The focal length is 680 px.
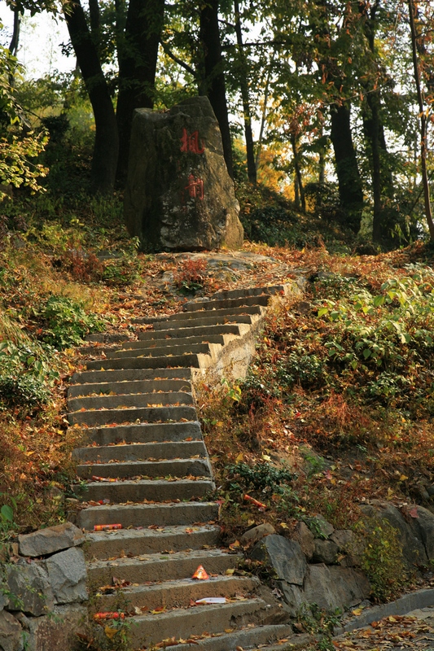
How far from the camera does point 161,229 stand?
13570 mm

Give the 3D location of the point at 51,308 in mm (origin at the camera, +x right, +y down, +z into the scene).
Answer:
(-2331, -247, 9555)

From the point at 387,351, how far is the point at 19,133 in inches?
464

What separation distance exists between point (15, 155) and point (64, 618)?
7.05 m

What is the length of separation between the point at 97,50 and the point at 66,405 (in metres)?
14.3

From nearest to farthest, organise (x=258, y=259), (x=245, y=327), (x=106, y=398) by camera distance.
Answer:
(x=106, y=398) < (x=245, y=327) < (x=258, y=259)

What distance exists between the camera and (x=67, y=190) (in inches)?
696

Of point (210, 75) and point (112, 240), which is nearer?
point (112, 240)

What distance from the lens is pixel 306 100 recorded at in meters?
17.7

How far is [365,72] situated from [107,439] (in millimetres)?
14192

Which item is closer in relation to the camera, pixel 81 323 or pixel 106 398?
pixel 106 398

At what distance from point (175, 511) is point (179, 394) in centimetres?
182

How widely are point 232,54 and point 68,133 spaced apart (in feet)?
22.4

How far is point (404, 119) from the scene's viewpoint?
21.2m

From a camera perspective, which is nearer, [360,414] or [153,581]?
[153,581]

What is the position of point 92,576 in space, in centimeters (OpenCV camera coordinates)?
(-91, 184, 497)

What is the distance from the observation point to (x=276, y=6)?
17.8 m

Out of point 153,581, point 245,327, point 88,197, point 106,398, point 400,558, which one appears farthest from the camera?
point 88,197

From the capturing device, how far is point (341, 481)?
6941 mm

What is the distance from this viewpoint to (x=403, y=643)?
16.7ft

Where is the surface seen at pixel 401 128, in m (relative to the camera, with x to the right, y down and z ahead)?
(5.83, -6.23, 21.45)

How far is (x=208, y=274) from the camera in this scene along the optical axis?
39.5ft

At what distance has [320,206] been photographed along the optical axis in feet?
74.8
